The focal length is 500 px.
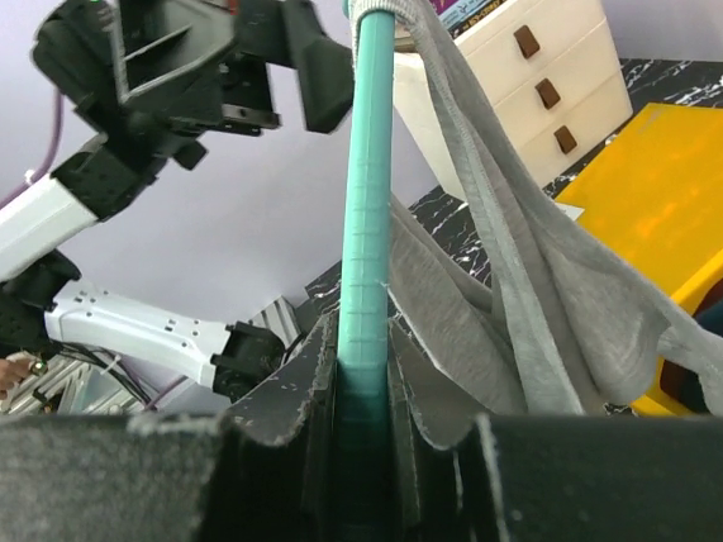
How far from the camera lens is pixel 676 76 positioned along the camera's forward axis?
735 millimetres

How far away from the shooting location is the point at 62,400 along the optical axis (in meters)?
1.161

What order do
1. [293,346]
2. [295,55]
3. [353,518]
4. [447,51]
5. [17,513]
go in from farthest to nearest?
[293,346], [295,55], [447,51], [353,518], [17,513]

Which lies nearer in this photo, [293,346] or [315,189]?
[293,346]

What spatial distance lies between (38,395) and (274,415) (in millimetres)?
1417

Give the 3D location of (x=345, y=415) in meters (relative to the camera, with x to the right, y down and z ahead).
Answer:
(-0.003, 0.030, 0.104)

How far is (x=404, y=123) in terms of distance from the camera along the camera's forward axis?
0.850 meters

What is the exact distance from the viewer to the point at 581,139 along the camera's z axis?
70.9 cm

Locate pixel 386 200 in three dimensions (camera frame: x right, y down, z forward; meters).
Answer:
(0.006, -0.017, 0.121)

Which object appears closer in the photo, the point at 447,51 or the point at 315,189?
the point at 447,51

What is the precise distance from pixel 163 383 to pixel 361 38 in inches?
34.98

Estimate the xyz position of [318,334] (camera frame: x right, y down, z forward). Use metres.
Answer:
(-0.011, 0.016, 0.127)

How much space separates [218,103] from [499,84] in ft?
1.473

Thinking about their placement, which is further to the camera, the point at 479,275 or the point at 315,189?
the point at 315,189

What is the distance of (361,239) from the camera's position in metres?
0.115

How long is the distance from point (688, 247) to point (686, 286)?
0.421 feet

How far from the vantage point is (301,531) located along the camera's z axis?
2.54 inches

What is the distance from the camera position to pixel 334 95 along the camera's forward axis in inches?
12.31

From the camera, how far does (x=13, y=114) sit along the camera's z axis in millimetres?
685

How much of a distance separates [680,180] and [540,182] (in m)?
0.184

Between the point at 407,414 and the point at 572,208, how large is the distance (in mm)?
618

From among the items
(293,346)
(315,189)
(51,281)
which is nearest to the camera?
(51,281)

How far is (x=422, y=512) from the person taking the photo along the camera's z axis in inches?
2.23
